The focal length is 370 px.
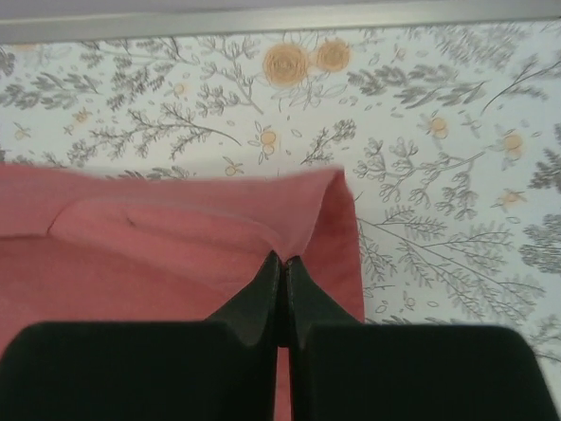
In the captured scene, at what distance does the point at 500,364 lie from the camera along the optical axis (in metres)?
0.031

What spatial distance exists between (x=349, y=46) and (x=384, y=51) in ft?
0.097

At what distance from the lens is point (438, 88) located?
29.9cm

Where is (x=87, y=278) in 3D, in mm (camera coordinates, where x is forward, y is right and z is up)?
(302, -156, -55)

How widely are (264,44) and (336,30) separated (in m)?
0.063

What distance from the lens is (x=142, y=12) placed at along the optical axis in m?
0.346

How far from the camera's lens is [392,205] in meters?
0.295

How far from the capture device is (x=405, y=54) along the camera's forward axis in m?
0.306

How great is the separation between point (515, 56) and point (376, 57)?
4.31 inches

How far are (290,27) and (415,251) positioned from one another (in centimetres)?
21.8

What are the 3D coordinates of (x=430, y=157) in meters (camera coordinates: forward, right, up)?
(0.294, 0.120, 0.042)

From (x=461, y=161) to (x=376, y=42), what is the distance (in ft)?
0.399

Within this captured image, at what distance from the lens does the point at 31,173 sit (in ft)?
1.095

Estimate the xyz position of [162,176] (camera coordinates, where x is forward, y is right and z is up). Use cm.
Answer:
(32.5, -10.2, 2.9)

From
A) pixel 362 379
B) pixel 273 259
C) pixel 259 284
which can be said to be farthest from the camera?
pixel 273 259

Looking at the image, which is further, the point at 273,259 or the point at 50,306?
the point at 50,306

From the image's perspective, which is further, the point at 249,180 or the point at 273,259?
the point at 249,180

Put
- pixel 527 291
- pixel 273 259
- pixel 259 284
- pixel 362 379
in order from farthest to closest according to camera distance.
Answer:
pixel 527 291
pixel 273 259
pixel 259 284
pixel 362 379

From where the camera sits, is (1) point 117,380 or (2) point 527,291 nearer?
(1) point 117,380

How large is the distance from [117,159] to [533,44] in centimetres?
36.2

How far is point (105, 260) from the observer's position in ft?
0.968

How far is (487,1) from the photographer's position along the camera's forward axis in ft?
1.001

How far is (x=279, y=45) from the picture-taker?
0.322 metres
